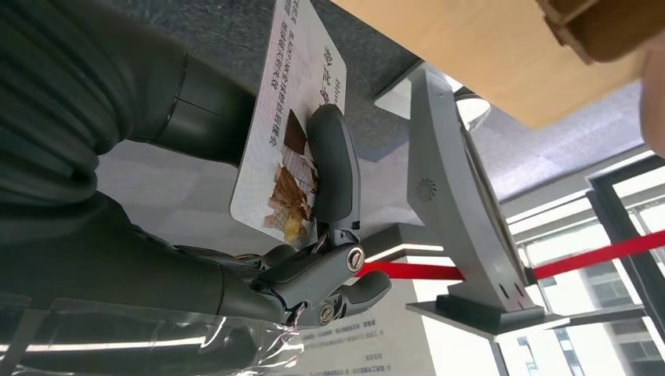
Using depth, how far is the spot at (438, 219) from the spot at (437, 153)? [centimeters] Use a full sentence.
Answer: The Euclidean distance from the spot at (438, 219) to the spot at (437, 153) measures 24.4 centimeters.
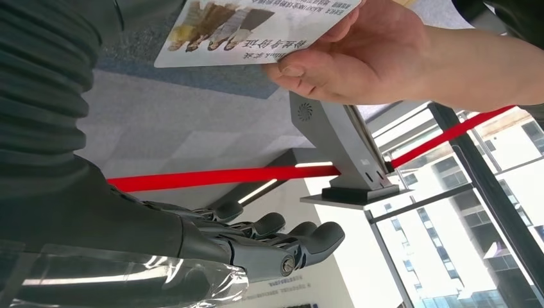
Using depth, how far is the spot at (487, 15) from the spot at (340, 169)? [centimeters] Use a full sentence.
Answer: The Euclidean distance from the spot at (487, 15) to the spot at (340, 169) measures 69.5 centimeters.
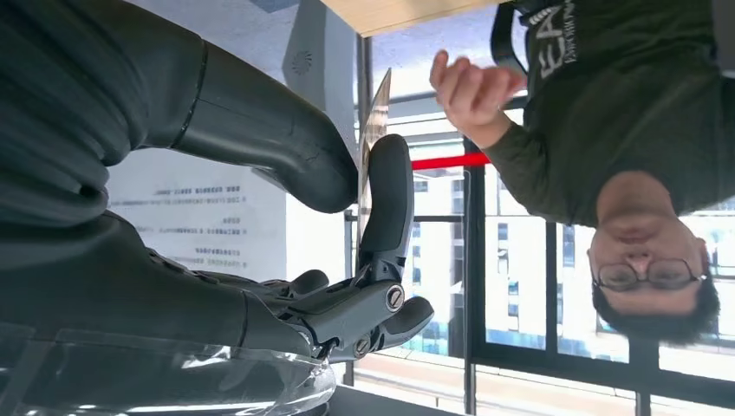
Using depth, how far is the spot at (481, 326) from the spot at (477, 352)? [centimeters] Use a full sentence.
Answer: The Euclidean distance from the spot at (481, 326) to the spot at (477, 352) measures 21.9 centimeters.
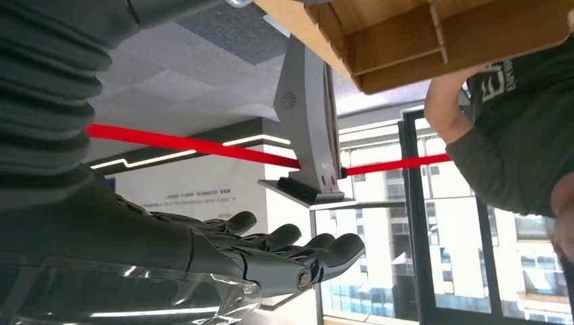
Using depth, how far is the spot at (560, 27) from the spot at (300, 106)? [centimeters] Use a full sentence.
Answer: The Euclidean distance from the spot at (560, 27) to the spot at (300, 106) measures 116.6 centimeters.
